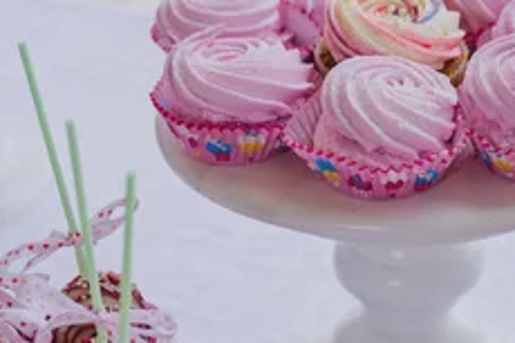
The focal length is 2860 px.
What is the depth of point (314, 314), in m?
1.28
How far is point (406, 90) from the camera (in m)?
1.05
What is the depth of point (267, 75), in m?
1.08
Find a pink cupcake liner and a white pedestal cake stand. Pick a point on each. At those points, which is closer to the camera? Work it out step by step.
Pink cupcake liner: pixel (370, 173), depth ≈ 104.5 cm
White pedestal cake stand: pixel (404, 314), depth ≈ 115.2 cm
Comparison: 104.5 < 115.2
Answer: pink cupcake liner
